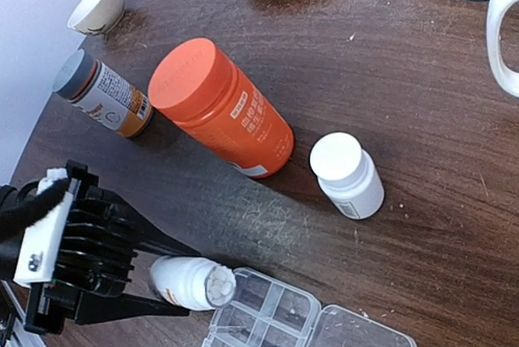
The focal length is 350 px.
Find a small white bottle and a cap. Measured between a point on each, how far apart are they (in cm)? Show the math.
Small white bottle: at (341, 165), depth ≈ 17.7 cm
Cap: at (189, 81), depth ≈ 18.1 cm
Difference across the image ≈ 9.4 cm
Depth difference = 18.1 - 17.7 = 0.4 cm
Distance = √(difference across the image² + depth difference²) = √(9.4² + 0.4²) = 9.4 cm
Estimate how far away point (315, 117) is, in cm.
26.5
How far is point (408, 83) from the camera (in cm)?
23.5
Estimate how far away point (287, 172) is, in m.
0.26
